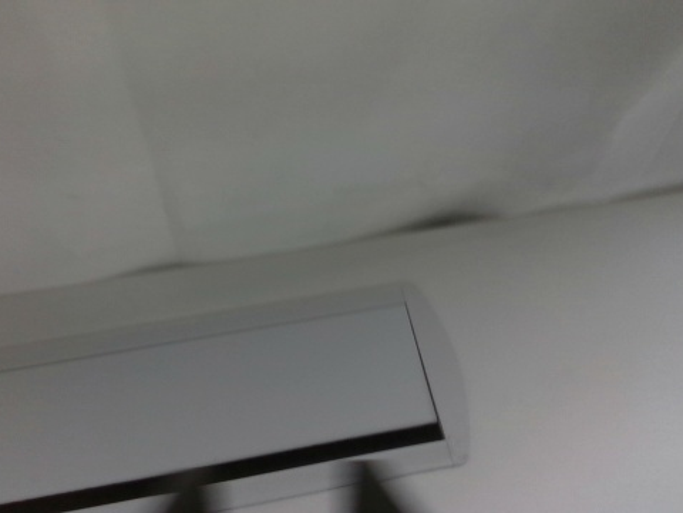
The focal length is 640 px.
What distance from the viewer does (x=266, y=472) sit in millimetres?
412

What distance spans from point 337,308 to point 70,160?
0.21m

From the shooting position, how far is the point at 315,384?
43.7 cm

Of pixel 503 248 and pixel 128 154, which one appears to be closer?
pixel 128 154

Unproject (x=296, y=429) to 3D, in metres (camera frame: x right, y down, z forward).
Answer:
(-0.029, 0.114, 0.422)

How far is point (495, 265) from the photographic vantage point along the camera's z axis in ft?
1.59

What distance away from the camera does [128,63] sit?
0.28m

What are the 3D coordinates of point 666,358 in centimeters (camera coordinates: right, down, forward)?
(22.1, 6.9, 45.3)

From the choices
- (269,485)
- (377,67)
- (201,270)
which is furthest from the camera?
(201,270)

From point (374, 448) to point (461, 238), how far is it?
17.2 centimetres

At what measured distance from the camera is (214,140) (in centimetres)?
34.1

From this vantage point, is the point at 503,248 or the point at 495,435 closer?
the point at 495,435

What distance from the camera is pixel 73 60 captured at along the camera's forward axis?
270mm

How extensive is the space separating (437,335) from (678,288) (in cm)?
17.8

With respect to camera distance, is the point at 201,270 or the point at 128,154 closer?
the point at 128,154

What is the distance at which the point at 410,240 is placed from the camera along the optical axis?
1.617 feet

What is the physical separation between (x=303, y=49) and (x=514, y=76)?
0.12 m

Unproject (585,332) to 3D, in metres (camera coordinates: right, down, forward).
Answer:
(0.170, 0.053, 0.462)

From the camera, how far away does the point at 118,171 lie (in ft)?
1.14

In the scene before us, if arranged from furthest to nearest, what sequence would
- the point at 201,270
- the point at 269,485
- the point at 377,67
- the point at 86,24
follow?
the point at 201,270 > the point at 269,485 > the point at 377,67 > the point at 86,24

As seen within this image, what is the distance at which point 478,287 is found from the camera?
47.7 cm

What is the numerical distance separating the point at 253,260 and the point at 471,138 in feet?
0.59

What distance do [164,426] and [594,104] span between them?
1.096ft
